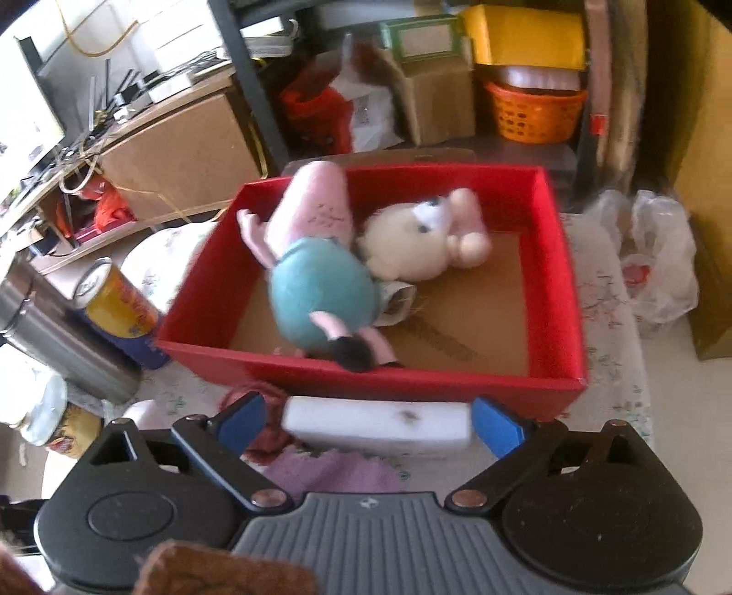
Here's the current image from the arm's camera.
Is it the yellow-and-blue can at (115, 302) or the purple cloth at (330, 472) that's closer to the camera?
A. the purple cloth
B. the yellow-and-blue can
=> A.
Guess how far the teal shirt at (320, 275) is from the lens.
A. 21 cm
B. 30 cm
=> A.
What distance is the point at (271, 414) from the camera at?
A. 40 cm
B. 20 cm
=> B.
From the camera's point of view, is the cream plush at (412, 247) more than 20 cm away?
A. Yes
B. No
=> A.
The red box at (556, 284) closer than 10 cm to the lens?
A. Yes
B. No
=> B.
